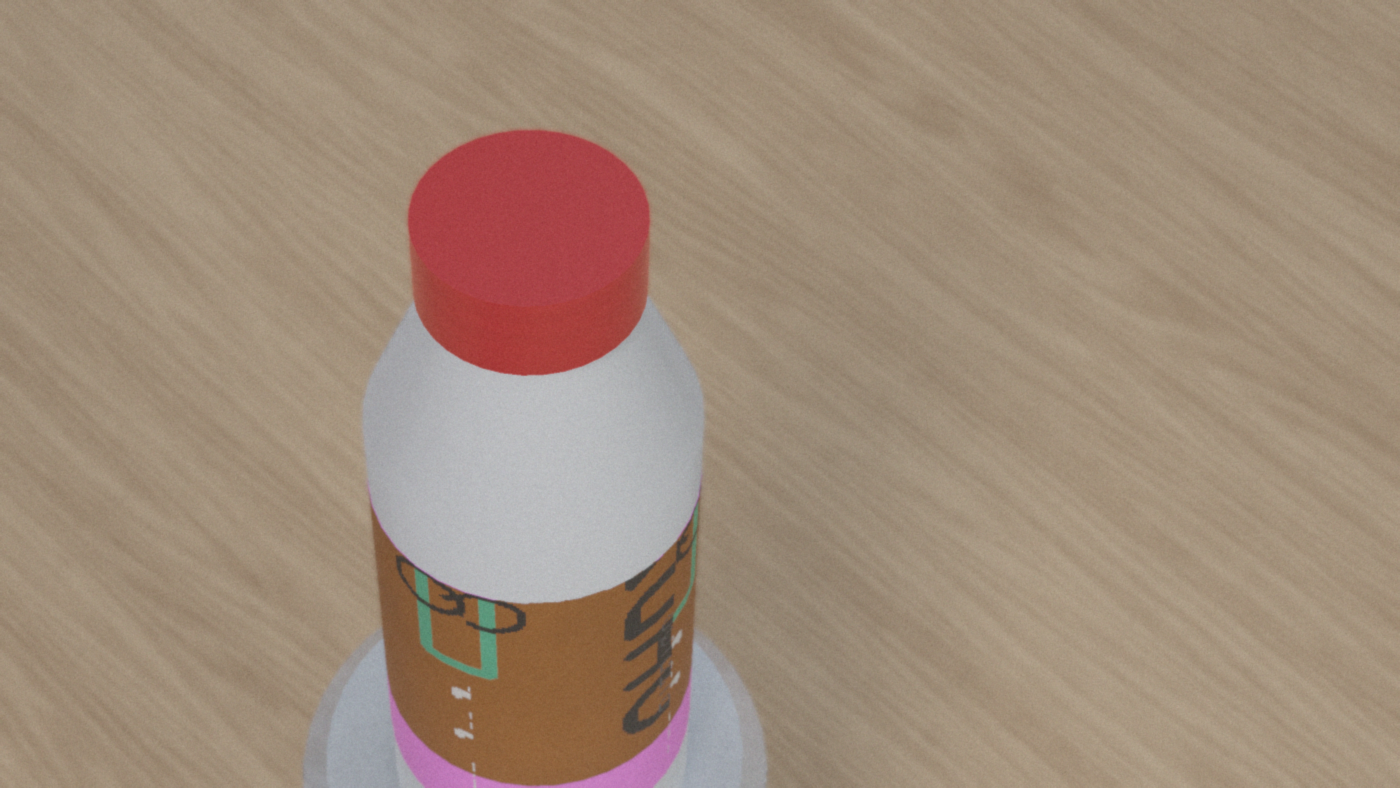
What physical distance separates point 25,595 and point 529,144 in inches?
16.18

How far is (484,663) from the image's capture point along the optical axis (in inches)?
14.84

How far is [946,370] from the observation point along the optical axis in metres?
0.778

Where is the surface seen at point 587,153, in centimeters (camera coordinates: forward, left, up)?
(34.7, 1.4, 3.0)

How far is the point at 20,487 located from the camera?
741mm

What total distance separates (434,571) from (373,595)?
1.187ft

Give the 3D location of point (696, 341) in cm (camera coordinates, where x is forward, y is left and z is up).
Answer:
(78.2, 0.1, 1.5)

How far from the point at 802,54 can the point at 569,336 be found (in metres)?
0.533

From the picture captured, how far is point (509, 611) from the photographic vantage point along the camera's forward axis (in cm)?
36.6

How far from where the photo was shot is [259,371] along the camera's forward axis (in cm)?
77.0

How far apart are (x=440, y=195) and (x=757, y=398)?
0.431 metres

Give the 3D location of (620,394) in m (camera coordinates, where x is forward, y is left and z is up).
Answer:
(0.349, 0.010, 0.000)

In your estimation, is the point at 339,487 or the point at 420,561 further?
the point at 339,487

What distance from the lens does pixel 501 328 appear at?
1.096 feet

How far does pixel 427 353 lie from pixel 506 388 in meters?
0.012

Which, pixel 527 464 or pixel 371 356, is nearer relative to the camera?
pixel 527 464

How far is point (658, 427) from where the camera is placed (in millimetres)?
357

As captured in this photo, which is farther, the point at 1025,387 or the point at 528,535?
the point at 1025,387

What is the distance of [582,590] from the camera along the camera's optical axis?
0.364 m

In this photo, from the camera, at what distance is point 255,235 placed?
802 millimetres

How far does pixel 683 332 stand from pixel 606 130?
0.274ft
